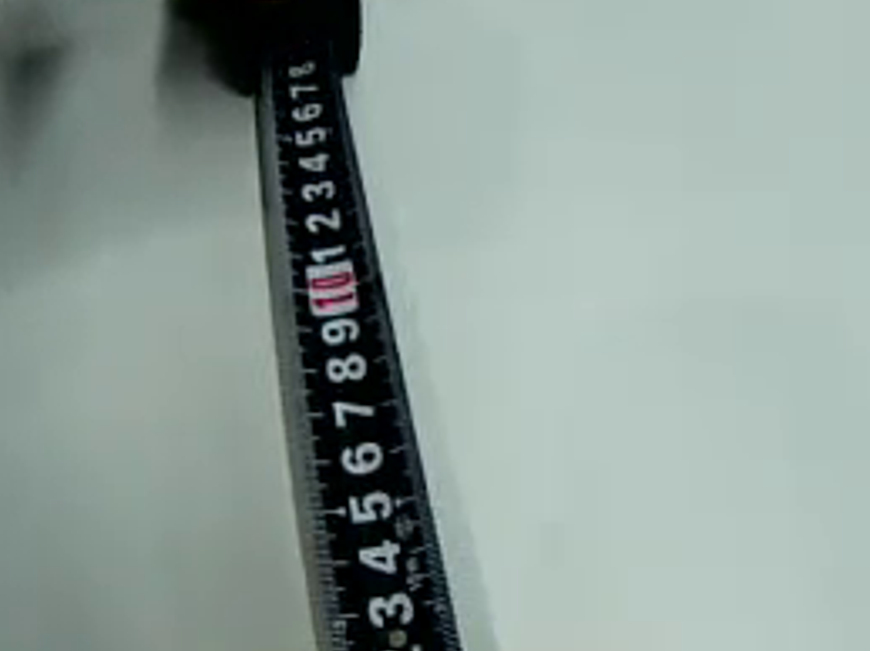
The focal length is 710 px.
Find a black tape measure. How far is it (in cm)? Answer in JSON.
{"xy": [381, 585], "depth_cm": 12.6}
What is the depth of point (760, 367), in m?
0.15
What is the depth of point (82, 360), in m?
0.17
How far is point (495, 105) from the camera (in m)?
0.19
